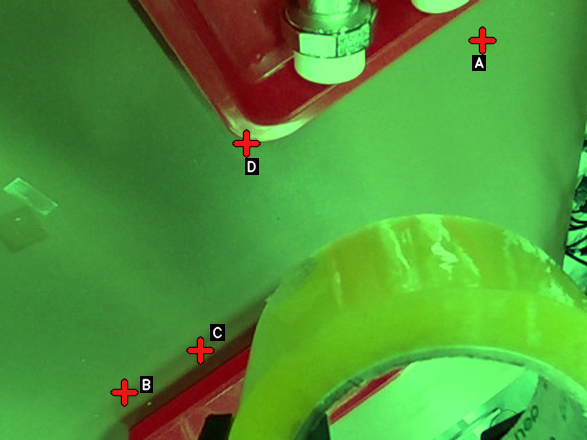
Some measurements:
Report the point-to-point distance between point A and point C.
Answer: 356 mm.
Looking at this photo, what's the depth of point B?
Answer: 511 mm.
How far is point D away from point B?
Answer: 271 mm.
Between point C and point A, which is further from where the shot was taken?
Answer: Point C.
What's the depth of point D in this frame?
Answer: 382 mm.
